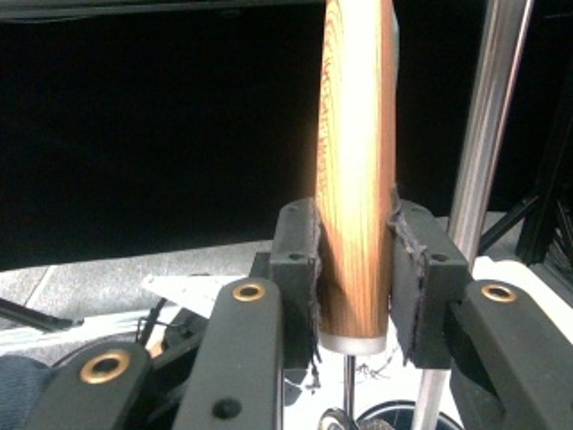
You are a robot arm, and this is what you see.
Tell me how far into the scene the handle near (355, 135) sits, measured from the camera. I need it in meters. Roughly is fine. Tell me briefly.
The handle near (355, 135) sits 0.10 meters from the camera.
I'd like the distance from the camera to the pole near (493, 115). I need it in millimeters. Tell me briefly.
Measured from the camera, the pole near (493, 115) is 173 millimeters away.
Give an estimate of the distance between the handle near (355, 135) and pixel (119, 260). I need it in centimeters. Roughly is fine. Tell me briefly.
The actual distance between the handle near (355, 135) and pixel (119, 260) is close to 179 centimeters.
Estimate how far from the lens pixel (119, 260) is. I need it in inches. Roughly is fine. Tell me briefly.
Measured from the camera, pixel (119, 260) is 67 inches away.
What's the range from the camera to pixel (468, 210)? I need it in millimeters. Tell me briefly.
Relative to the camera, pixel (468, 210) sits at a depth of 198 millimeters.
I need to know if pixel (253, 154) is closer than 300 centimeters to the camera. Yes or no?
Yes.
